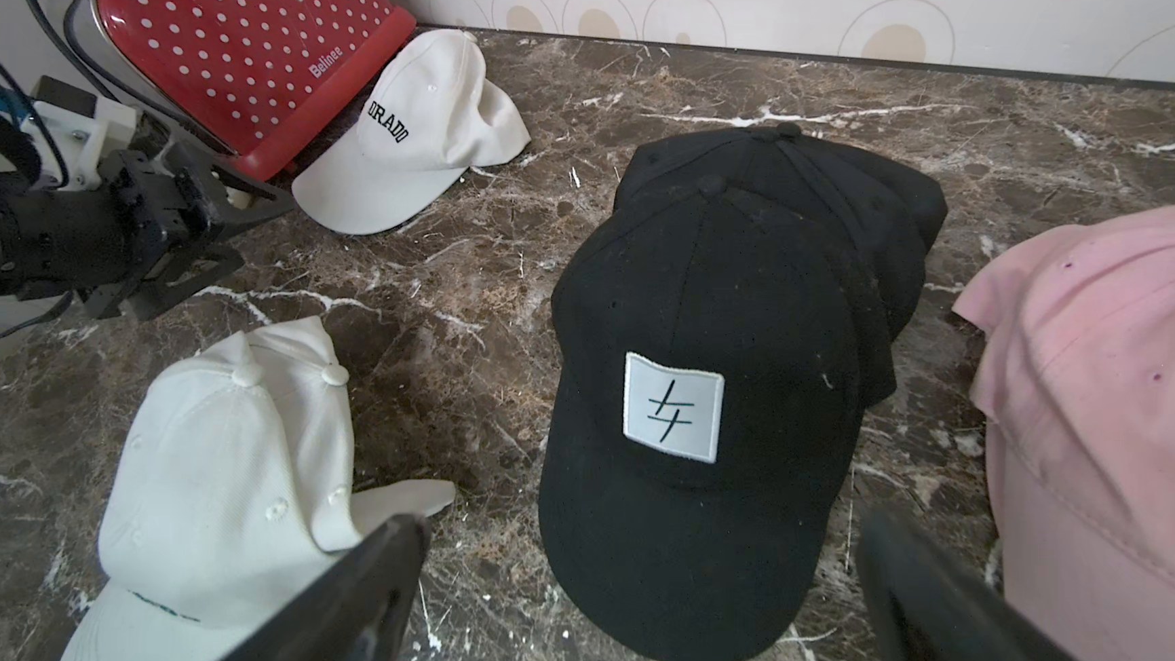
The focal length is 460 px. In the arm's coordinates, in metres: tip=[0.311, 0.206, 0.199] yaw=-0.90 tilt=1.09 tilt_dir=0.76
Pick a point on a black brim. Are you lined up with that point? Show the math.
Black brim: pixel (680, 568)
Where the gripper would land, going straight down: (702, 585)
Error right in the picture ≈ -0.011 m
Error up in the picture ≈ 0.007 m
Picture right, in the arm's axes = (cos(yaw), sin(yaw)) = (cos(-0.90), sin(-0.90)) = (0.622, -0.783)
Picture up, in the arm's axes = (-sin(yaw), cos(yaw)) = (0.783, 0.622)
Move = error right · picture right + error up · picture up = -0.011 · (0.622, -0.783) + 0.007 · (0.783, 0.622) = (-0.001, 0.013) m
New position = tip + move = (0.311, 0.206) + (-0.001, 0.013) = (0.310, 0.219) m
Distance to move = √((-0.001)² + 0.013²) = 0.013 m
Lined up (within 0.02 m)? 0.013 < 0.02, so yes
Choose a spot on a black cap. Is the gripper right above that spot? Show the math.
Black cap: pixel (722, 322)
Where the gripper would land, going straight down: (702, 585)
Error right in the picture ≈ 0.021 m
Error up in the picture ≈ 0.089 m
Picture right, in the arm's axes = (cos(yaw), sin(yaw)) = (cos(-0.90), sin(-0.90)) = (0.622, -0.783)
Picture up, in the arm's axes = (-sin(yaw), cos(yaw)) = (0.783, 0.622)
Move = error right · picture right + error up · picture up = 0.021 · (0.622, -0.783) + 0.089 · (0.783, 0.622) = (0.083, 0.039) m
New position = tip + move = (0.311, 0.206) + (0.083, 0.039) = (0.394, 0.245) m
Distance to move = √(0.083² + 0.039²) = 0.092 m
Lined up (within 0.02 m)? 0.092 ≥ 0.02, so no
